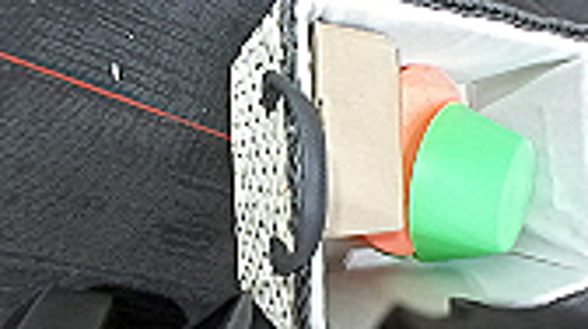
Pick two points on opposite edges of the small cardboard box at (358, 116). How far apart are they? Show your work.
Real span ≈ 16.7 cm
Edge pixels: (353, 31), (366, 233)
Span in the image = √((366 − 353)² + (233 − 31)²) = 202 px
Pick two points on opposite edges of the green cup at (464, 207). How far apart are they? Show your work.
Real span ≈ 15.8 cm
Edge pixels: (451, 257), (489, 122)
Span in the image = √((489 − 451)² + (257 − 122)²) = 140 px
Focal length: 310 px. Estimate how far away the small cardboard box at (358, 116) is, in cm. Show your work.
Depth = focal length × real span ÷ span in the image = 310 × 16.7 ÷ 202 = 25.6 cm
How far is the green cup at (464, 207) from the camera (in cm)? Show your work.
Depth = focal length × real span ÷ span in the image = 310 × 15.8 ÷ 140 = 35.0 cm
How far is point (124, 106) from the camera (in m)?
0.329
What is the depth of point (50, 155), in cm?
30.3
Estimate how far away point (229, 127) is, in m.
0.371
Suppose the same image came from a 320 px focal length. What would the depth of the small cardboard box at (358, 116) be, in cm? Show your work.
Depth = focal length × real span ÷ span in the image = 320 × 16.7 ÷ 202 = 26.5 cm
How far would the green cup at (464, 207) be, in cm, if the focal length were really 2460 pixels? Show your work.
Depth = focal length × real span ÷ span in the image = 2460 × 15.8 ÷ 140 = 277.6 cm
